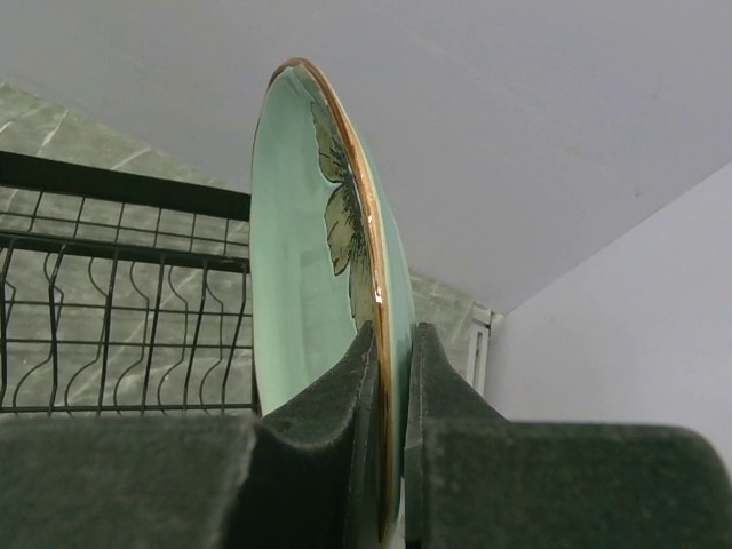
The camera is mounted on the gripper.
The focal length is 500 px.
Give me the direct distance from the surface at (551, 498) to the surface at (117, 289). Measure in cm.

56.6 cm

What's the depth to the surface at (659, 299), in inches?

Somewhere near 18.6 in.

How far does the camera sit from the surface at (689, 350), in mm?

The depth is 417 mm.

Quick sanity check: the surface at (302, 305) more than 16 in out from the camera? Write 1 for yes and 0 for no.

0

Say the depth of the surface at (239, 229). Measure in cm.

The camera is 61.2 cm from the surface at (239, 229).

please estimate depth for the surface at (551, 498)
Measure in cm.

Estimated at 2.9 cm.

